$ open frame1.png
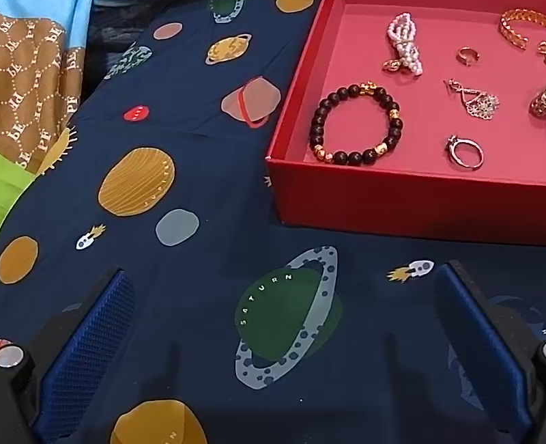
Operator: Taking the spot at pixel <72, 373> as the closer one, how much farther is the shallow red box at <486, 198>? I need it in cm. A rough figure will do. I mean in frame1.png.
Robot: Roughly 8 centimeters.
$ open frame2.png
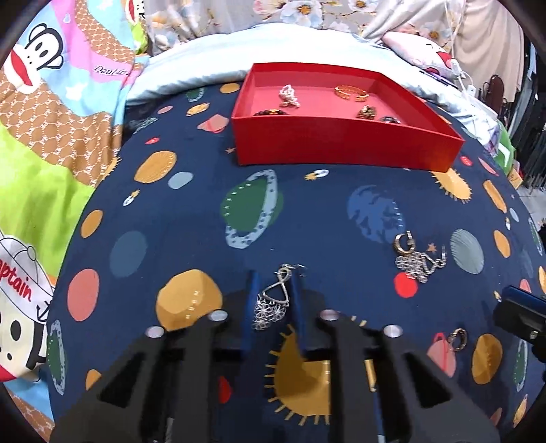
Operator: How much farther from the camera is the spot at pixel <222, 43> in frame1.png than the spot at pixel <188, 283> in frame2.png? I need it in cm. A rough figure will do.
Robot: 20 centimeters.
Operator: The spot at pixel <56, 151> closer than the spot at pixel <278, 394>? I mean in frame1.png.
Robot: No.
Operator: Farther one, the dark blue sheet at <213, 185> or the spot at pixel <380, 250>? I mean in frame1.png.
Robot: The dark blue sheet at <213, 185>.
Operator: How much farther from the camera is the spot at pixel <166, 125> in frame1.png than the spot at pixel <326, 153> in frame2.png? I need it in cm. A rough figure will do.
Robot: 10 centimeters.
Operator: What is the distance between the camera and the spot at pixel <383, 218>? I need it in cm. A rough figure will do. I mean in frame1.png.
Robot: Roughly 19 centimeters.
